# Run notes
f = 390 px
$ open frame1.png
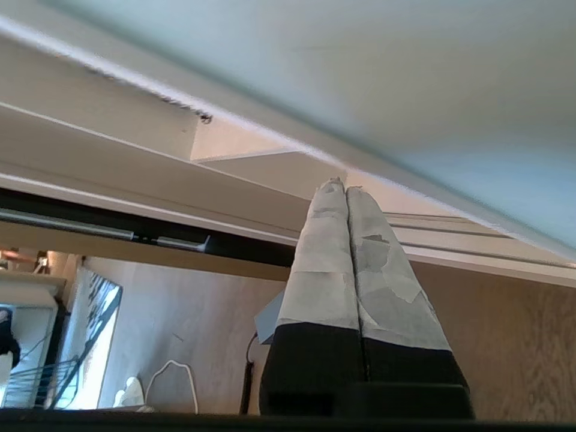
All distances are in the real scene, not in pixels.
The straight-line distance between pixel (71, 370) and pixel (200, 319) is 2.067 m.
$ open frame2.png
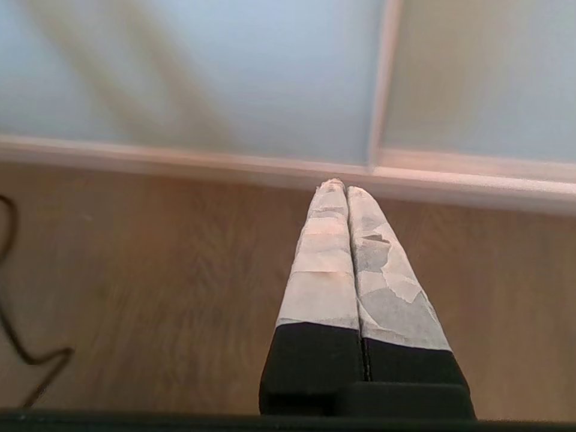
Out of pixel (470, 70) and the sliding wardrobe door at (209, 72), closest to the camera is pixel (470, 70).
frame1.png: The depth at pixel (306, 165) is 1.007 m.
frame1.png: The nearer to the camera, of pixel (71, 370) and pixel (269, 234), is pixel (269, 234).
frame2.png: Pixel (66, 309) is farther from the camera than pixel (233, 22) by 0.306 m.
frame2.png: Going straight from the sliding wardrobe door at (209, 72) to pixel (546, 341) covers 0.697 m.
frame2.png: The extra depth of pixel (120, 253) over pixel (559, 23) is 0.410 m.
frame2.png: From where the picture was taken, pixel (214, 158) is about 0.742 m away.
